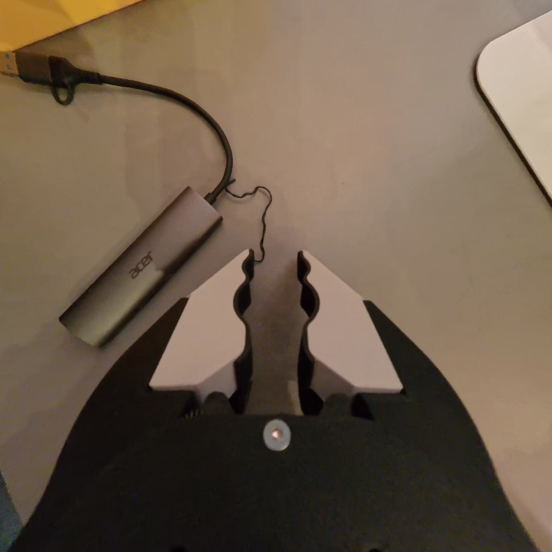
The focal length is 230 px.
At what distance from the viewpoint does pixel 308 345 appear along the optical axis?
75 mm

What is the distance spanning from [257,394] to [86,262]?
14.1cm

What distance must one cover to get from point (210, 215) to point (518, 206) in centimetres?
22.3

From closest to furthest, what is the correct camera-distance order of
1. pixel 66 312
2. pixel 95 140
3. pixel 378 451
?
pixel 378 451, pixel 66 312, pixel 95 140

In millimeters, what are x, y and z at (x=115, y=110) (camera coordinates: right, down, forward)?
(-111, -115, 161)

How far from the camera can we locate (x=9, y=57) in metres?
0.15

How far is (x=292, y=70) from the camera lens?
0.17 metres

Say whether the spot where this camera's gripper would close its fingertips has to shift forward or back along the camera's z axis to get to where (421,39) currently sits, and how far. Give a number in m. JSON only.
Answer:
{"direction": "forward", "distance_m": 0.026}

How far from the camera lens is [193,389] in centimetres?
6.2

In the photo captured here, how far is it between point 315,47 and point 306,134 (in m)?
0.07

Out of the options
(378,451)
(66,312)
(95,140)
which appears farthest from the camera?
(95,140)

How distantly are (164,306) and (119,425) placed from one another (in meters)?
0.11

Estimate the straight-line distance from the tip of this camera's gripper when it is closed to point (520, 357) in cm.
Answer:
18.6

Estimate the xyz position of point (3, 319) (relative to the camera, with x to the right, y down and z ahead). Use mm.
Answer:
(-172, 27, 146)

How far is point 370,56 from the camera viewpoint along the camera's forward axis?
0.17 metres

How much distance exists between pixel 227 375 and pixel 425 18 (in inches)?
11.27

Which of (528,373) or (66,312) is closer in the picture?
(66,312)

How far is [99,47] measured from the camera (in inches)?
6.43

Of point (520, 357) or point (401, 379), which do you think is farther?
point (520, 357)

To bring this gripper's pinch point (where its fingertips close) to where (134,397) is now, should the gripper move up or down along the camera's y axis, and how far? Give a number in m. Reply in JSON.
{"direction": "down", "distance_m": 0.046}

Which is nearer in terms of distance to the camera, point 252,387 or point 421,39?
point 252,387

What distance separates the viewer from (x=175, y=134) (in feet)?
0.53

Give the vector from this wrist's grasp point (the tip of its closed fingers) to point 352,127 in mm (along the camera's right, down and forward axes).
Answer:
(56, -94, 18)

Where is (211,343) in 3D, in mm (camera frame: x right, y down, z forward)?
(-21, 22, 75)

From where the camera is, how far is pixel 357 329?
8.1cm

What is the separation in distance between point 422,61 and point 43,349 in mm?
335

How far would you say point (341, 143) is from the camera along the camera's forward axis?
0.17m
